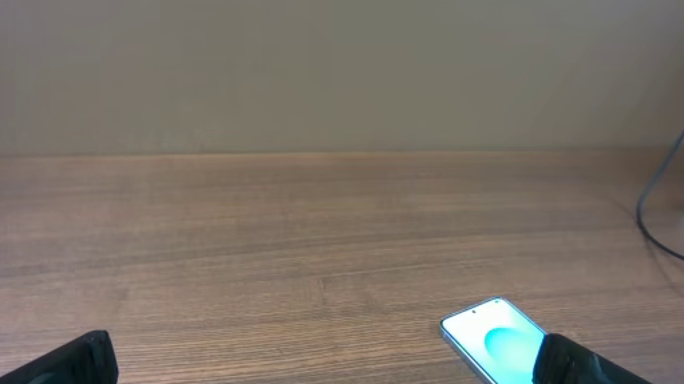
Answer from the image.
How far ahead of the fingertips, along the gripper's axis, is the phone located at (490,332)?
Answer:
~18.0 centimetres
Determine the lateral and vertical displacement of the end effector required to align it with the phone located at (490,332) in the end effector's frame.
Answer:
right by 12.0 centimetres; down by 16.1 centimetres
